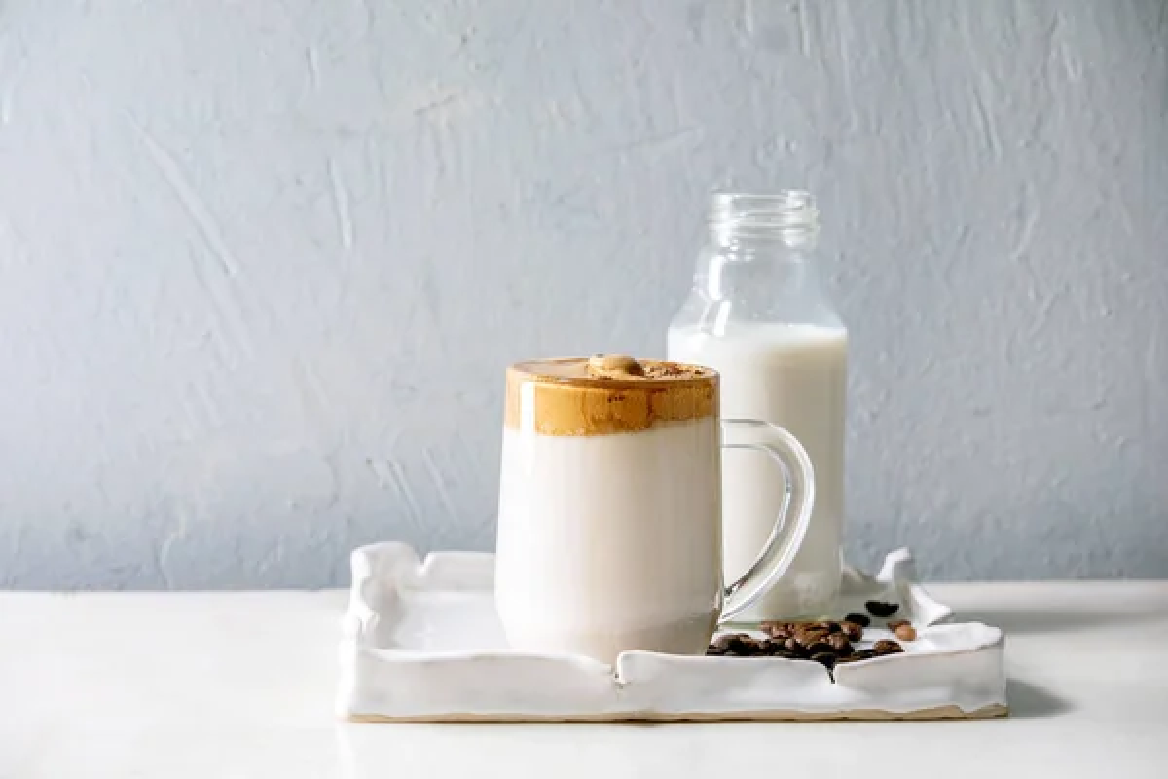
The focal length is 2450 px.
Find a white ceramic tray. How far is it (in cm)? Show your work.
Pixel: (483, 678)
Edge pixels: (343, 649), (1003, 678)
Size in pixels = sqrt((1003 - 343)**2 + (678 - 649)**2) = 661 px
Physical size ~ 23.1 cm
Distance from the camera = focal length * physical size / size in pixels = 2450 * 23.1 / 661 = 85.6 cm
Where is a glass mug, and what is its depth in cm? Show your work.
Pixel: (627, 509)
Edge pixels: (612, 661), (643, 361)
Size in pixels = sqrt((643 - 612)**2 + (661 - 361)**2) = 302 px
Physical size ~ 10.7 cm
Distance from the camera = focal length * physical size / size in pixels = 2450 * 10.7 / 302 = 86.8 cm
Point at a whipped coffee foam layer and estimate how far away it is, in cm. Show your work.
Pixel: (606, 394)
Edge pixels: (507, 398), (717, 392)
Size in pixels = sqrt((717 - 507)**2 + (398 - 392)**2) = 210 px
Physical size ~ 7.5 cm
Distance from the camera = focal length * physical size / size in pixels = 2450 * 7.5 / 210 = 87.5 cm
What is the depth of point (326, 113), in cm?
110.1
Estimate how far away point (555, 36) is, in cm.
110.2
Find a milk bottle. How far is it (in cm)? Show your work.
Pixel: (773, 382)
Edge pixels: (750, 195), (797, 616)
Size in pixels = sqrt((797 - 750)**2 + (616 - 195)**2) = 424 px
Physical size ~ 17.1 cm
Distance from the camera = focal length * physical size / size in pixels = 2450 * 17.1 / 424 = 98.8 cm
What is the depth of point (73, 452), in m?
1.12
